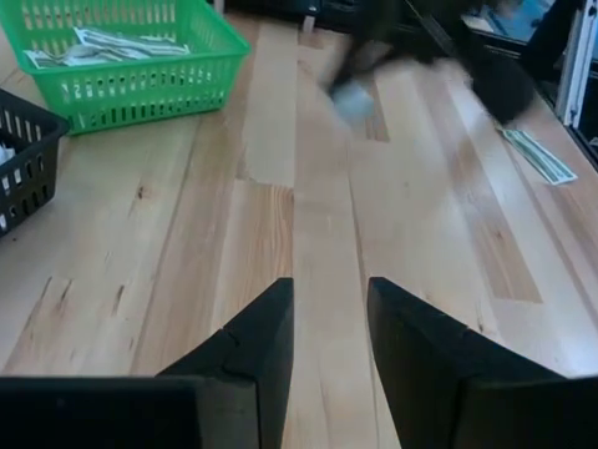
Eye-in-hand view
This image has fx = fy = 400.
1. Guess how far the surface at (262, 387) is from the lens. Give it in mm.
About 61 mm.
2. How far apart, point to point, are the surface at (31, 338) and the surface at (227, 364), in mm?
roughly 178 mm
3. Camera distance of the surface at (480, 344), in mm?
It's roughly 68 mm from the lens.
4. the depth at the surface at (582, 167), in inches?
Close to 16.5 in.
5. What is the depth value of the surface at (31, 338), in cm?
Somewhere near 19.1 cm.
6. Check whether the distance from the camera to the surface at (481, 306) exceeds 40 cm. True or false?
false
